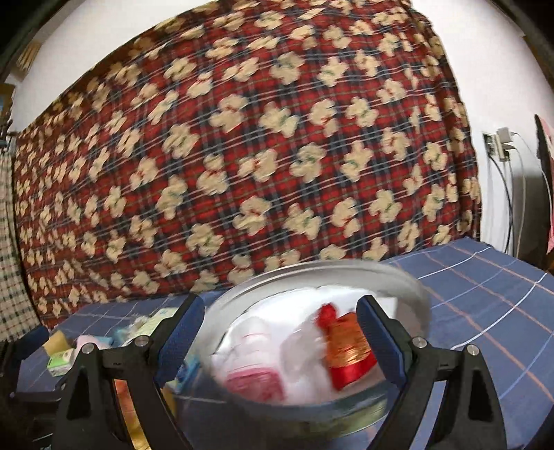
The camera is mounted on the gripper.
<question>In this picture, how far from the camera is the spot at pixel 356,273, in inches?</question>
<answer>13.0 in</answer>
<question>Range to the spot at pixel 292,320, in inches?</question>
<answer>11.8 in</answer>
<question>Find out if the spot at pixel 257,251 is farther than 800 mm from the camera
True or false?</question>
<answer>False</answer>
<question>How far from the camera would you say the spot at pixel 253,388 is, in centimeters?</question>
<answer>14.8 cm</answer>
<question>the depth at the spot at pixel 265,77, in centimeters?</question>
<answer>33.2 cm</answer>
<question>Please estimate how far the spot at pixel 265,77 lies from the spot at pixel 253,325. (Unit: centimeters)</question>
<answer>42.9 cm</answer>
